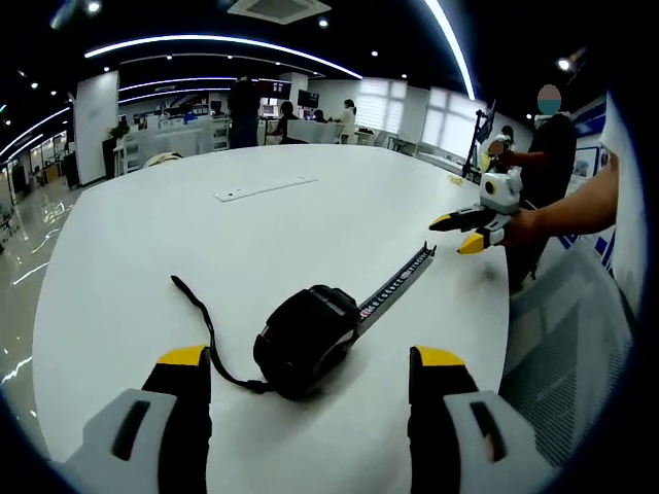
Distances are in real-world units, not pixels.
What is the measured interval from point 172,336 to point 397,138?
6.092 metres

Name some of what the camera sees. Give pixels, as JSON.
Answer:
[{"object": "forearm", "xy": [566, 210]}]

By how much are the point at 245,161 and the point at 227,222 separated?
19.17 inches

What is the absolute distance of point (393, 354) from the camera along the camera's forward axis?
0.197m

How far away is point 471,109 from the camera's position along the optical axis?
355.4 cm

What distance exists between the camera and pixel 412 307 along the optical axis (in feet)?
0.837

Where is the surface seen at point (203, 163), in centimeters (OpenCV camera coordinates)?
(-45.0, -33.7, 70.0)

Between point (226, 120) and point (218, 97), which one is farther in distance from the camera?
point (218, 97)

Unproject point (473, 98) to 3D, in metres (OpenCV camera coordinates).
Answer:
(3.797, -3.795, 3.349)

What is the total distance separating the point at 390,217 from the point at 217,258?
36.9cm

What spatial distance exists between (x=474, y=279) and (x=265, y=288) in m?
0.352

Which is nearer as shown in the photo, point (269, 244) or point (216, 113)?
point (269, 244)

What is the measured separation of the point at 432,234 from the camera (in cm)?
43.9

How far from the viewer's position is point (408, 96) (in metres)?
4.470

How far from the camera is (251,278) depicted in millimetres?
260

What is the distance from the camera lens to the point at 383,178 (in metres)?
0.772

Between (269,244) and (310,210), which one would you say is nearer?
(269,244)

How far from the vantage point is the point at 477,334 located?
219 mm
